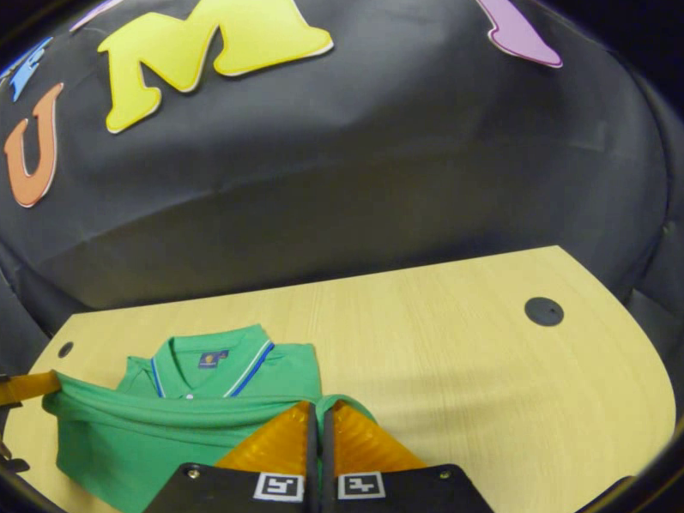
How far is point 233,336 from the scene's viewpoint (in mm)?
322

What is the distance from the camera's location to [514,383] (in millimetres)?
205

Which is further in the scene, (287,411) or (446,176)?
(446,176)

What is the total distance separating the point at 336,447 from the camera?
8.3 cm

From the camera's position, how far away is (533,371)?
0.688ft

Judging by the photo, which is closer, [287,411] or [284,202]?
[287,411]

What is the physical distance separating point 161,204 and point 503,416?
1.668 ft

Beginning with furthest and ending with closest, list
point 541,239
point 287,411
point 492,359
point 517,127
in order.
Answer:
1. point 541,239
2. point 517,127
3. point 492,359
4. point 287,411

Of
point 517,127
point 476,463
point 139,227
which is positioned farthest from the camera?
point 139,227

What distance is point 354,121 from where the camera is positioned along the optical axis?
0.30m

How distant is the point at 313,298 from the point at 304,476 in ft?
1.08

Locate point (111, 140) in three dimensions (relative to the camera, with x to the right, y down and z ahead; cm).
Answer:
(-34.5, -22.3, 27.6)

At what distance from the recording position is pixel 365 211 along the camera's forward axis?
0.37 m

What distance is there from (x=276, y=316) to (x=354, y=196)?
0.21 meters

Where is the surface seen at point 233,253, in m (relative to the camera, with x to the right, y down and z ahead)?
(-0.164, -0.008, 0.396)

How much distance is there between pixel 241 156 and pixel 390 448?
359 mm

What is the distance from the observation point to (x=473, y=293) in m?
0.34

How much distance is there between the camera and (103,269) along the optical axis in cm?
39.1

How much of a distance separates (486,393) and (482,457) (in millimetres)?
74

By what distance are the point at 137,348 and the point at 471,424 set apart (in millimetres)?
470

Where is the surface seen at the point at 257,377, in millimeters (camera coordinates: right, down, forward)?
(-91, 148, 264)

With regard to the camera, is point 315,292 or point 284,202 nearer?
point 284,202

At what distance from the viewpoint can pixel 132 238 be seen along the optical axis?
0.36m
